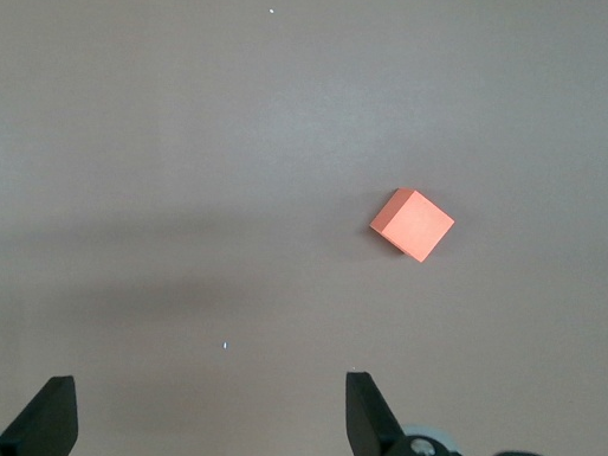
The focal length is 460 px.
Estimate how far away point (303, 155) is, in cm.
57.9
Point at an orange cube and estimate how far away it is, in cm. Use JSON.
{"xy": [408, 222], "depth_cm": 52.7}
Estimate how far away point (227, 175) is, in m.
0.585
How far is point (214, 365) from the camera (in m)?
0.611
